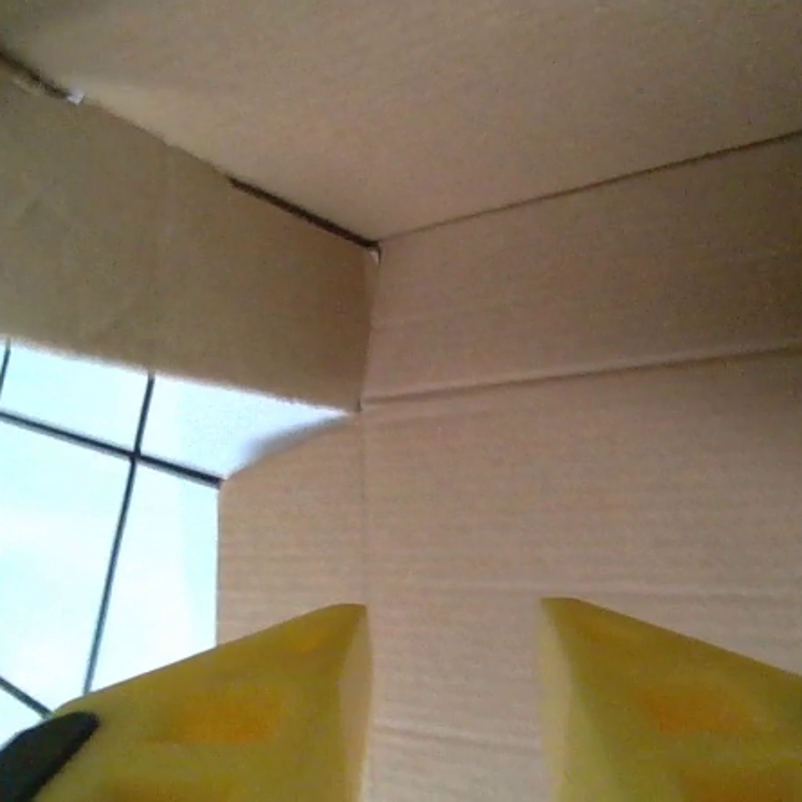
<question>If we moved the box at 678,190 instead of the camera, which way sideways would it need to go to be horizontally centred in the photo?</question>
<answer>Left</answer>
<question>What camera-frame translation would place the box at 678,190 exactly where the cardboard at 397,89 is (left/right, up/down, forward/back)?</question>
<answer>66 millimetres to the left; 11 millimetres up; 32 millimetres back</answer>
